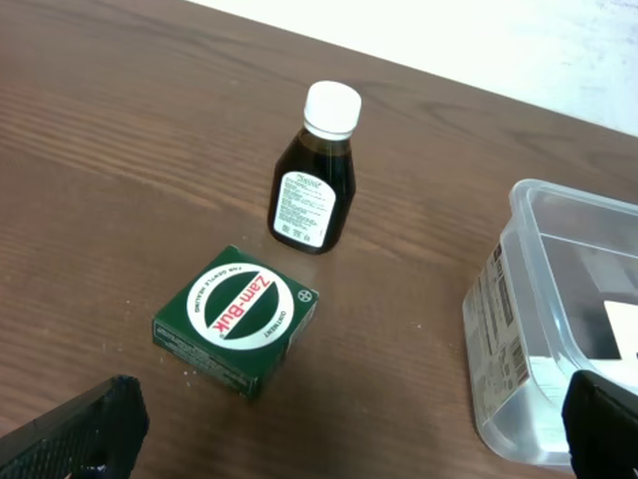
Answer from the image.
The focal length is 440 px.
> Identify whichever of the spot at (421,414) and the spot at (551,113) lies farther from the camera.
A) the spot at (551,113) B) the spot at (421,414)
A
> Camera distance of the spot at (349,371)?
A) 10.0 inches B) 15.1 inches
A
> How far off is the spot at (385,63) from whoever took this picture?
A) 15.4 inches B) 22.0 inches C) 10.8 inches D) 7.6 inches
B
